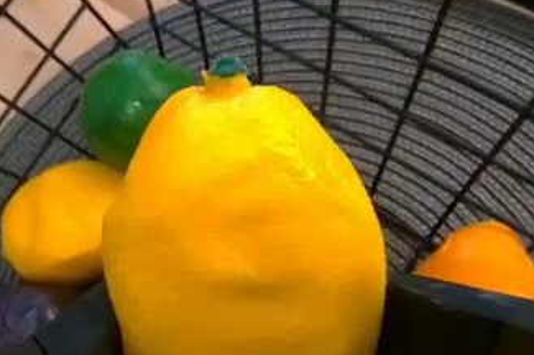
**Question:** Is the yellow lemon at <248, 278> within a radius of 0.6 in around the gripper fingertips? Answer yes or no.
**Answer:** No.

